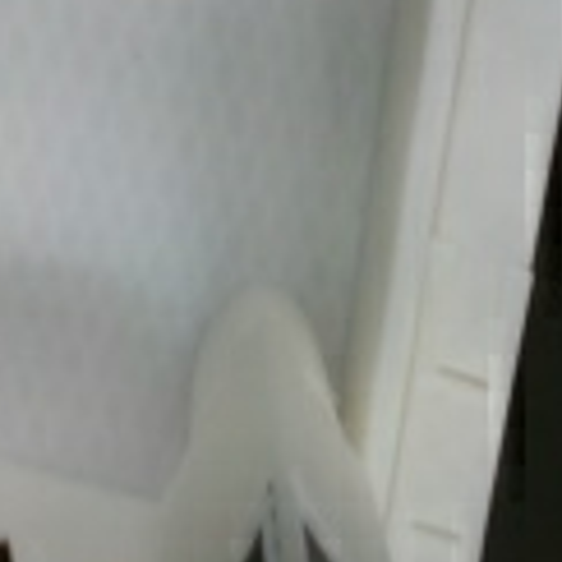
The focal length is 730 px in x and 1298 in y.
**Question:** Not the pixel distance, the real one: how far is the spot at pixel (527, 39) from the slab @ (122, 99) (meters)? Tell me briefly.
**Answer:** My estimate is 0.084 m.

**Question:** please estimate depth for the slab @ (122, 99)
[meters] Tell me briefly.
**Answer:** It's roughly 0.158 m from the lens.

**Question:** What is the depth value of the spot at pixel (495, 550) (meters)? Tell me briefly.
**Answer:** Estimated at 0.189 m.

**Question:** What distance separates the spot at pixel (444, 338) from the camera (meters)? Tell me briefly.
**Answer:** About 0.148 m from the camera.

**Question:** Do you think the spot at pixel (527, 39) or the spot at pixel (122, 412) is closer to the camera? Tell me briefly.
**Answer:** Closer: the spot at pixel (527, 39)

